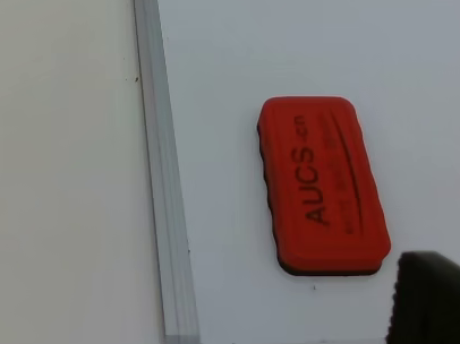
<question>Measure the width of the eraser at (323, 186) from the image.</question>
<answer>5 centimetres</answer>
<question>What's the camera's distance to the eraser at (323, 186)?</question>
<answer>33 centimetres</answer>
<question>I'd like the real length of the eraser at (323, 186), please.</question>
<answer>9 centimetres</answer>
